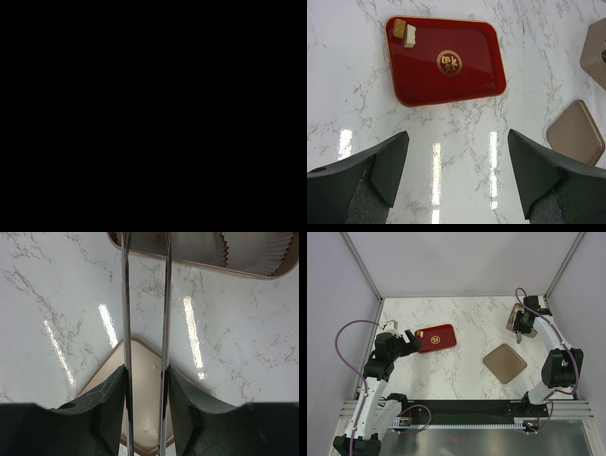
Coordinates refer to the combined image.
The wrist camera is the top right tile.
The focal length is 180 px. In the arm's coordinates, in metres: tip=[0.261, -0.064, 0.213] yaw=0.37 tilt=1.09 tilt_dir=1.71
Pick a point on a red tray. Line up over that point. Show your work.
Red tray: at (484, 70)
Going straight down, the gripper lands at: (413, 139)
Gap right in the picture ≈ 0.150 m
Gap up in the picture ≈ 0.154 m
Picture right, in the arm's axes = (cos(yaw), sin(yaw)) = (cos(0.37), sin(0.37)) = (0.932, 0.362)
Picture up, in the arm's axes = (-sin(yaw), cos(yaw)) = (-0.362, 0.932)
Move = gap right × picture right + gap up × picture up = 0.150 × (0.932, 0.362) + 0.154 × (-0.362, 0.932) = (0.084, 0.198) m
Target = tip + move = (0.261, -0.064) + (0.084, 0.198) = (0.345, 0.134) m
Distance to move = √(0.084² + 0.198²) = 0.215 m
Lined up to begin with (within 0.02 m)? 0.215 ≥ 0.02, so no
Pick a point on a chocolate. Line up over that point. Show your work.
Chocolate: at (410, 36)
Going straight down, the gripper lands at: (413, 139)
Gap right in the picture ≈ -0.019 m
Gap up in the picture ≈ 0.181 m
Picture right, in the arm's axes = (cos(yaw), sin(yaw)) = (cos(0.37), sin(0.37)) = (0.932, 0.362)
Picture up, in the arm's axes = (-sin(yaw), cos(yaw)) = (-0.362, 0.932)
Move = gap right × picture right + gap up × picture up = -0.019 × (0.932, 0.362) + 0.181 × (-0.362, 0.932) = (-0.083, 0.162) m
Target = tip + move = (0.261, -0.064) + (-0.083, 0.162) = (0.178, 0.098) m
Distance to move = √((-0.083)² + 0.162²) = 0.182 m
Lined up to begin with (within 0.02 m)? 0.182 ≥ 0.02, so no
